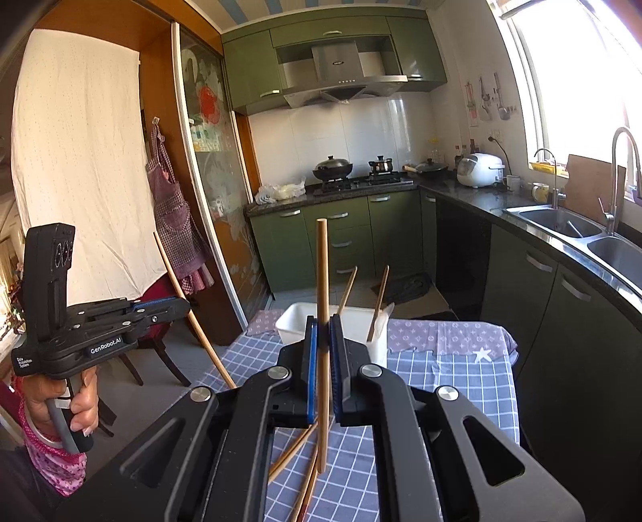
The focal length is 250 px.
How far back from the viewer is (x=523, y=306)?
0.67m

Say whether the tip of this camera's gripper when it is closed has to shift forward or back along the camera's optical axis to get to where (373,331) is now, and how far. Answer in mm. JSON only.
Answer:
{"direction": "forward", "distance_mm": 160}

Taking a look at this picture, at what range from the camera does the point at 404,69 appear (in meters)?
1.38

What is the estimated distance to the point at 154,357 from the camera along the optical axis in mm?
1584

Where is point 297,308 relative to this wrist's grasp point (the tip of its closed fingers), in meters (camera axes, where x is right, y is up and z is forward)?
(-0.033, -0.028, 0.234)

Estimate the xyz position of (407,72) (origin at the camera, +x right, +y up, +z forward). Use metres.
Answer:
(0.686, 1.490, 1.386)

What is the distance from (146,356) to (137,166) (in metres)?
1.51

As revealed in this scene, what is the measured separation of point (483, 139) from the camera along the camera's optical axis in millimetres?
1330

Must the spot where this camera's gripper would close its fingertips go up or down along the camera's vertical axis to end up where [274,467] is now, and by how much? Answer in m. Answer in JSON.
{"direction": "down", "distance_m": 0.248}

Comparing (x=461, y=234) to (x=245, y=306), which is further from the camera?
(x=245, y=306)

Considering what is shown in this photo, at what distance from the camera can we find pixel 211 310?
1.50 m

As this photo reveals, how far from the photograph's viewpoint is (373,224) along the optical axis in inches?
69.57

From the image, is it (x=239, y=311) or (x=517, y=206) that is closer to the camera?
(x=517, y=206)

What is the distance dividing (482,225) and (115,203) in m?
1.67

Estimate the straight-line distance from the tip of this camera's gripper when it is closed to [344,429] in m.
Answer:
0.28

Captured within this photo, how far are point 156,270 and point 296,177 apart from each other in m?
1.47

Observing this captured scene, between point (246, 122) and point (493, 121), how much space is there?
1998 millimetres

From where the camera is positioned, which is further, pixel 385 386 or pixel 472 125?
pixel 472 125

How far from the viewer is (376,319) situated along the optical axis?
30.4 cm

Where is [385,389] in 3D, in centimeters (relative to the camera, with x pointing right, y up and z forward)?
(2.1, -4.0, 7.0)

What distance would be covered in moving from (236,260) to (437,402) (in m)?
1.57

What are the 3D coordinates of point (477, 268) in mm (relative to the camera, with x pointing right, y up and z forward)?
(765, -16, 1018)

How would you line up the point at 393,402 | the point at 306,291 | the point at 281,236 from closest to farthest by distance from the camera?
the point at 393,402 → the point at 281,236 → the point at 306,291

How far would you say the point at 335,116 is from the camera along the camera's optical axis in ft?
6.27

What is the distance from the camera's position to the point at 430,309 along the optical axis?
1.58 m

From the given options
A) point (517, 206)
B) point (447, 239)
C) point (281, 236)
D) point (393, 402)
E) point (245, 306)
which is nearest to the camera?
point (393, 402)

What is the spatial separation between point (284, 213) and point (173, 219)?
32.18 inches
